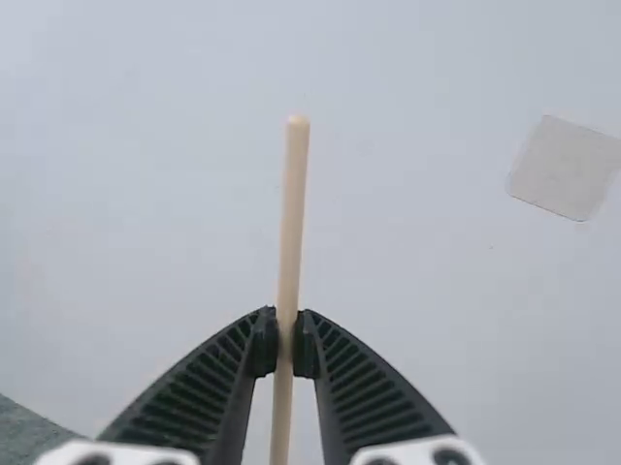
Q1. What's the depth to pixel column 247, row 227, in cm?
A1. approximately 34.0 cm

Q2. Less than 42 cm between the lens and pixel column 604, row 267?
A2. yes

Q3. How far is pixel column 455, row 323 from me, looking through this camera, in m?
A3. approximately 0.314 m

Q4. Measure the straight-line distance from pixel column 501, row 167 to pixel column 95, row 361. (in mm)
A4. approximately 370 mm

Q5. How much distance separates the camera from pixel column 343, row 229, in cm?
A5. approximately 32.3 cm

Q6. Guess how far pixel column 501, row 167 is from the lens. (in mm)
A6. approximately 294 mm

